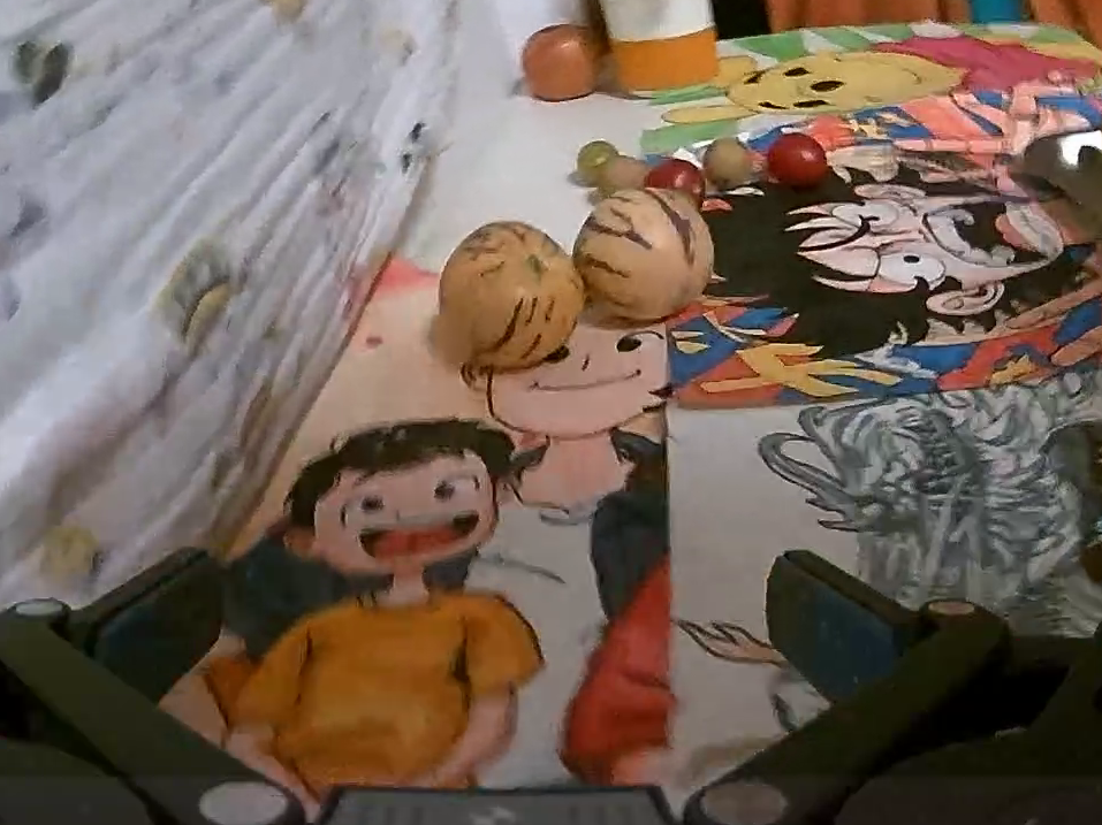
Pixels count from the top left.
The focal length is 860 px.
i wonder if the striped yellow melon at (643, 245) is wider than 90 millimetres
No.
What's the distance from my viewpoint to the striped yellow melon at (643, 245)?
Looks like 302 millimetres.
